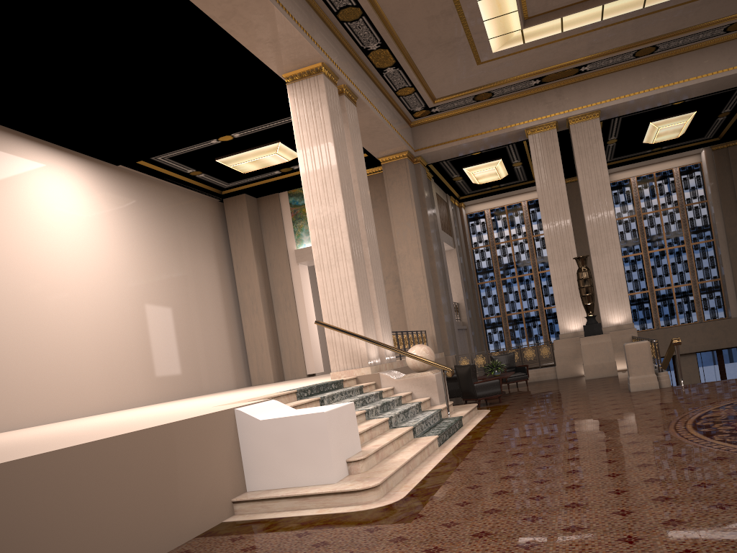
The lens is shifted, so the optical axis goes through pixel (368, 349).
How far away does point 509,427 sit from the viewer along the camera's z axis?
871cm

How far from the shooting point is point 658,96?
1519 centimetres

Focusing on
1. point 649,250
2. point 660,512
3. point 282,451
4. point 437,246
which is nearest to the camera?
point 660,512

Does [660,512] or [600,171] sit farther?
[600,171]

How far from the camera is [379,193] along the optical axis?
1733 cm

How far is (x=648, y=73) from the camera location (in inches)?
591

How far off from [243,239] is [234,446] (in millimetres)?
12701

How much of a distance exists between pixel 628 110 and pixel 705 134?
5.64m

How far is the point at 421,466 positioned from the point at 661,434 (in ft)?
8.13

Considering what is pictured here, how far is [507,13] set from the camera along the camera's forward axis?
12.1 meters

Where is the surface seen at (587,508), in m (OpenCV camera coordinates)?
(1.48, 1.08, 4.29)

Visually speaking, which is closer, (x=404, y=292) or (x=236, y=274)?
(x=404, y=292)

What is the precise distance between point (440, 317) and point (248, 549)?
1284cm

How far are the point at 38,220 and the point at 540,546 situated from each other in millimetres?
11343

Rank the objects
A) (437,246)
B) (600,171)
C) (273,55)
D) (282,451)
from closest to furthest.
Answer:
(282,451)
(273,55)
(600,171)
(437,246)

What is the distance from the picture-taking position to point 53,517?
392cm

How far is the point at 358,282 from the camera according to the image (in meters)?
11.0

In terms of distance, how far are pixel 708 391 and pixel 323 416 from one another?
20.7ft

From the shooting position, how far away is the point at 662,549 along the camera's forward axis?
333 centimetres

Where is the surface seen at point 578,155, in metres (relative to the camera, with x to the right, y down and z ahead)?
(5.20, -4.79, 15.70)

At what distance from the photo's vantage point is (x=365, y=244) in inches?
466

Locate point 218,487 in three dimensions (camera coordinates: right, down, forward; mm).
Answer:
(-1339, 1236, 5659)

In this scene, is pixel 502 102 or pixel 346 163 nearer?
pixel 346 163
